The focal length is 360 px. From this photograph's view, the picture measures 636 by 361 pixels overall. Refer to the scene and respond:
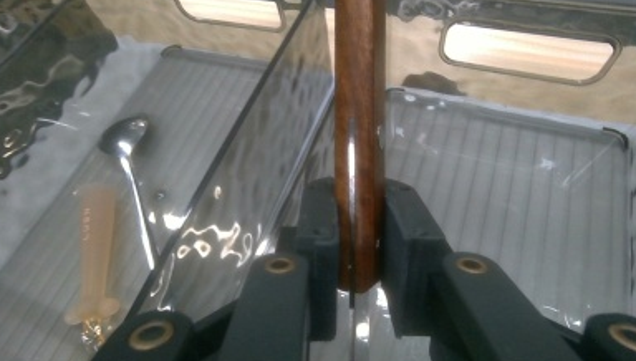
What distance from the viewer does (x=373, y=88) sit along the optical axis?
0.09m

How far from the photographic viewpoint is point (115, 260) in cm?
21.3

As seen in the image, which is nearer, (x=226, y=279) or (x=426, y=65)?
(x=226, y=279)

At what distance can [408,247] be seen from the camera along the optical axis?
0.239 ft

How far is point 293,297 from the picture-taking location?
61mm

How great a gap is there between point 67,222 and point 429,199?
8.93 inches

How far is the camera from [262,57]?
0.916ft

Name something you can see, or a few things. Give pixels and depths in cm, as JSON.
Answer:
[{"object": "wooden-handled utensil", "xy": [358, 110], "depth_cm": 8.7}]

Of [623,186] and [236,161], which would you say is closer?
[236,161]

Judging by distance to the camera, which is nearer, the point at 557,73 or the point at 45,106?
the point at 557,73

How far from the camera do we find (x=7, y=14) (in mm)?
238

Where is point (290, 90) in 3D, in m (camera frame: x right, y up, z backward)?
(-0.015, 0.049, -0.195)

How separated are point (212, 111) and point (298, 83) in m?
0.09

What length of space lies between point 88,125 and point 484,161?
0.27 meters

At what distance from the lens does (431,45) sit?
21.1 centimetres

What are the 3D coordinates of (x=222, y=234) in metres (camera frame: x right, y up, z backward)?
(-0.043, -0.024, -0.162)

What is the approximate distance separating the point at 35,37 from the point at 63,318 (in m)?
0.16

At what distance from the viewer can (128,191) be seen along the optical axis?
0.24m
